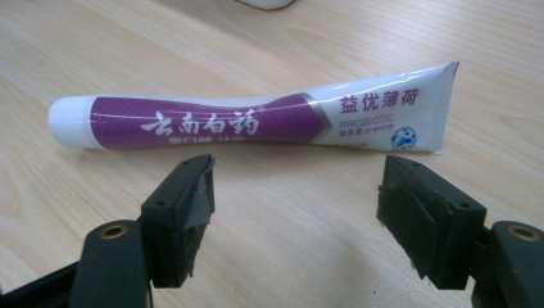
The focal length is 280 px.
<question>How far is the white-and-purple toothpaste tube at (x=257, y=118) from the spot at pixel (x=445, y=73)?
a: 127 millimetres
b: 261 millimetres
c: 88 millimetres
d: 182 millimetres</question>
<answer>c</answer>
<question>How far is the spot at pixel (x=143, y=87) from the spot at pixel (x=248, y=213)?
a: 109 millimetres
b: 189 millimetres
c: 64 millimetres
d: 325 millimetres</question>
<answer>a</answer>
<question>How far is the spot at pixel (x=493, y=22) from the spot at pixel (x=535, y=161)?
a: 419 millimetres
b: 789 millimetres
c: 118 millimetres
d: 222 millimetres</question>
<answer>c</answer>
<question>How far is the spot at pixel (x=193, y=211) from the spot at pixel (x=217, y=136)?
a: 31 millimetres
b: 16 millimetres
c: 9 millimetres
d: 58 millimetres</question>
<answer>d</answer>
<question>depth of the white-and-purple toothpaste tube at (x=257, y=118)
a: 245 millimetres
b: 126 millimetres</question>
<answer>b</answer>
